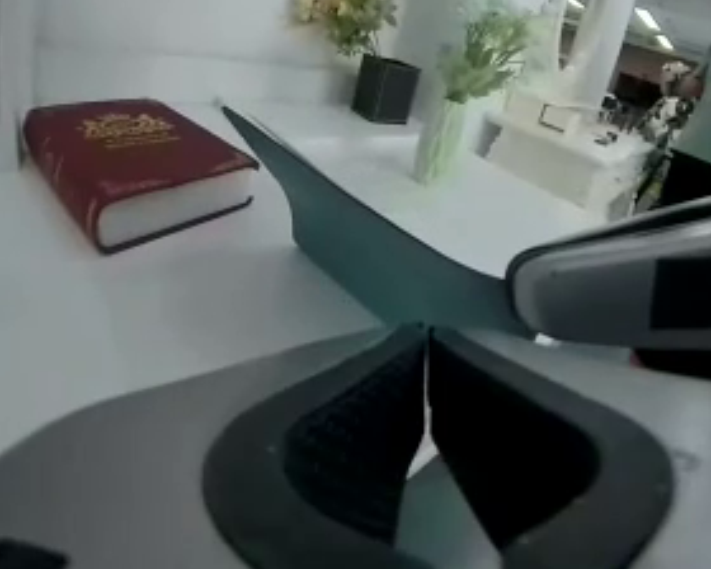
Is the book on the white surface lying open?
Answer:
No, it is closed.
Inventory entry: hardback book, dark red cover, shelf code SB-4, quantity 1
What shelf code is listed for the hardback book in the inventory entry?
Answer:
SB-4
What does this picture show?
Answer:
A gripper holds a thin dark green sheet-like object over a white surface with a thick dark red book, a black pot of flowers and a pale vase of greenery.
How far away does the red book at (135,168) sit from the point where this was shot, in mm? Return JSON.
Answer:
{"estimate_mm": 300}
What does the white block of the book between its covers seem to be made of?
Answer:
Paper
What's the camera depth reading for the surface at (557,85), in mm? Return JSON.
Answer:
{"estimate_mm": 1259}
